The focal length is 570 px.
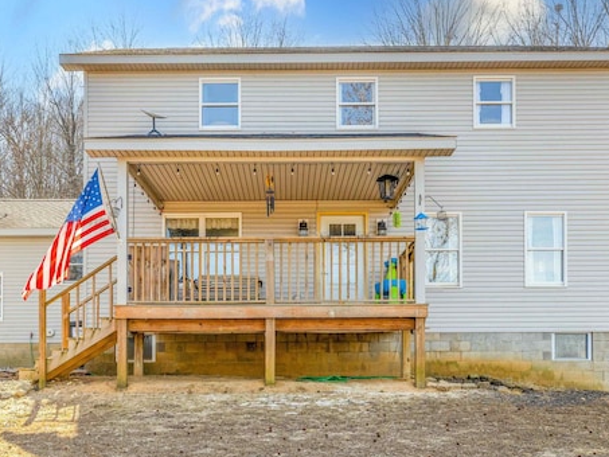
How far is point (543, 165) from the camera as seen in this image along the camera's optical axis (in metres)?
10.9

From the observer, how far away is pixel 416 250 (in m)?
8.81

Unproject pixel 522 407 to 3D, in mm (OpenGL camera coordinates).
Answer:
(3013, -2487, -8007)

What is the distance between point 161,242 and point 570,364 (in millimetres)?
7848

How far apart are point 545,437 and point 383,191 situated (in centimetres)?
485

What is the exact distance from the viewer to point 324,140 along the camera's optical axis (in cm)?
842

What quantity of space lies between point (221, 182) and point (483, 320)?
18.1 ft

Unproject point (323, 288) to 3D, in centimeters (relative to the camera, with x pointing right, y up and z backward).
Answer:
(29, -95, -903)

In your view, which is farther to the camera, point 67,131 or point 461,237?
point 67,131

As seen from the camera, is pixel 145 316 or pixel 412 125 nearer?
pixel 145 316

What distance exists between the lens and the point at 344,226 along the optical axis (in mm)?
11433

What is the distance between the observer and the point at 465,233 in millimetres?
10824

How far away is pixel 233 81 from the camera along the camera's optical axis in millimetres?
10833

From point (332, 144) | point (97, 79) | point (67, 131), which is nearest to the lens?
point (332, 144)

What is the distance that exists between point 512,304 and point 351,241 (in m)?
3.98

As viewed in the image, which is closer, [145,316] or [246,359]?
[145,316]

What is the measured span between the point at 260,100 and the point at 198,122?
1.26 meters

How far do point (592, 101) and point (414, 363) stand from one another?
615cm

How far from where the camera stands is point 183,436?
6237mm

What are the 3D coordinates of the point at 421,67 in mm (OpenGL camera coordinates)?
(2219, 3058, -10886)

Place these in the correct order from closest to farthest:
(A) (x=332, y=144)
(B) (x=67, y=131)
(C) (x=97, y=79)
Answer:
(A) (x=332, y=144)
(C) (x=97, y=79)
(B) (x=67, y=131)

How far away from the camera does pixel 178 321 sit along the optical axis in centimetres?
880

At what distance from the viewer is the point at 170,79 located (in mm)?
10721
